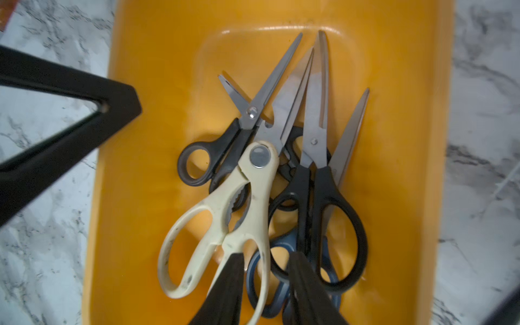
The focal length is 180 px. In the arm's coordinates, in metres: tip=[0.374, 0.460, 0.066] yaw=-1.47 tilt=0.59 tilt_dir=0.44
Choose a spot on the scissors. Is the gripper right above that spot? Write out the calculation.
Scissors: at (231, 142)
Where the gripper would land: (265, 255)
Gap right in the picture ≈ -0.031 m
Gap up in the picture ≈ 0.067 m
Picture right, in the arm's axes = (cos(yaw), sin(yaw)) = (cos(-1.47), sin(-1.47)) = (0.101, -0.995)
Picture up, in the arm's axes = (-sin(yaw), cos(yaw)) = (0.995, 0.101)
Move = gap right · picture right + gap up · picture up = -0.031 · (0.101, -0.995) + 0.067 · (0.995, 0.101) = (0.064, 0.038) m
Target = tip + move = (0.374, 0.460) + (0.064, 0.038) = (0.438, 0.498) m
Length of the move = √(0.064² + 0.038²) = 0.074 m
Lined up (within 0.02 m)? 0.074 ≥ 0.02, so no
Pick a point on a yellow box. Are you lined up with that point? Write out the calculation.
Yellow box: at (177, 42)
Where the gripper would land: (265, 255)
Gap right in the picture ≈ -0.073 m
Gap up in the picture ≈ 0.141 m
Picture right, in the arm's axes = (cos(yaw), sin(yaw)) = (cos(-1.47), sin(-1.47)) = (0.101, -0.995)
Picture up, in the arm's axes = (-sin(yaw), cos(yaw)) = (0.995, 0.101)
Move = gap right · picture right + gap up · picture up = -0.073 · (0.101, -0.995) + 0.141 · (0.995, 0.101) = (0.133, 0.087) m
Target = tip + move = (0.374, 0.460) + (0.133, 0.087) = (0.507, 0.547) m
Length of the move = √(0.133² + 0.087²) = 0.159 m
Lined up (within 0.02 m)? 0.159 ≥ 0.02, so no
